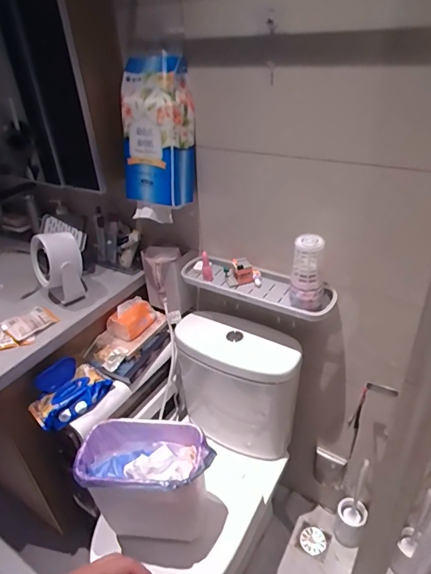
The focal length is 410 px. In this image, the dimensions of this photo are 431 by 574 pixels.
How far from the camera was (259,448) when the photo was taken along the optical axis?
4.001 feet

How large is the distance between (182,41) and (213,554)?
118.4 cm

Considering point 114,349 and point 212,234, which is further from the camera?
point 212,234

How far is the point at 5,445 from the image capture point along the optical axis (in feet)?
4.999

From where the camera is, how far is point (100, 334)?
4.024 feet

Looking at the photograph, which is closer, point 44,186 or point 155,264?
point 155,264

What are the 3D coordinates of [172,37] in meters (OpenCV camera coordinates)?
(-0.095, -0.548, 0.890)

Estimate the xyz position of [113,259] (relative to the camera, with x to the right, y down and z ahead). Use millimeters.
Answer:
(-338, -92, 1347)

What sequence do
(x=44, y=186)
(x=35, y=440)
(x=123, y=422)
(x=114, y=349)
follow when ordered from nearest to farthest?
(x=123, y=422), (x=114, y=349), (x=44, y=186), (x=35, y=440)

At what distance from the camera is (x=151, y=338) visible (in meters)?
1.241

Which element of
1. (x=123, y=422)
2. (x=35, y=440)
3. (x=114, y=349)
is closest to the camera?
(x=123, y=422)

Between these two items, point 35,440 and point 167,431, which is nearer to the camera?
point 167,431

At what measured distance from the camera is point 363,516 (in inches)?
52.72

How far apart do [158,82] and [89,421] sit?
854mm

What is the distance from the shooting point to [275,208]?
56.57 inches

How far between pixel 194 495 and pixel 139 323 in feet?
1.714

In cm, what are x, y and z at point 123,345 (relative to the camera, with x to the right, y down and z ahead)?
(-26.5, 16.9, 117.6)

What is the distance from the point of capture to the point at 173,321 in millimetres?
1255

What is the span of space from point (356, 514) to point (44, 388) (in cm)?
107.9

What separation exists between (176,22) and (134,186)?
1.245 ft

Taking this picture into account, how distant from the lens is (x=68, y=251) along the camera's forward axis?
3.686 feet

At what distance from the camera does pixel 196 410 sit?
1.384m

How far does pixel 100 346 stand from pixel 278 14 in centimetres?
94.1
